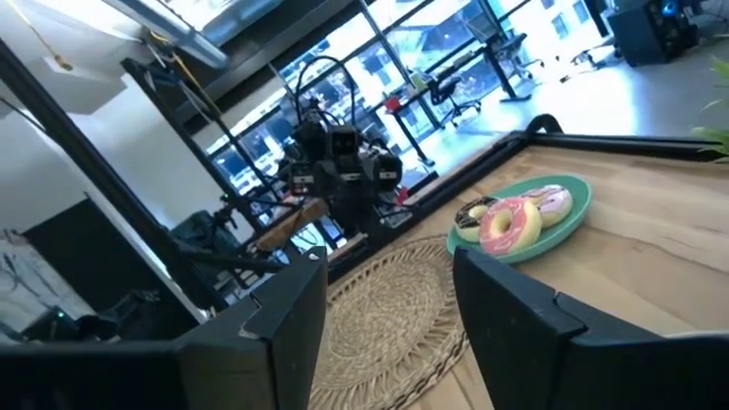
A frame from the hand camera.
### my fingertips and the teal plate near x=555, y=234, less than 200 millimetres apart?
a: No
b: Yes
a: No

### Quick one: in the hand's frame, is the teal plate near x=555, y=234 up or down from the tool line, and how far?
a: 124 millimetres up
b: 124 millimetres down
b: 124 millimetres down

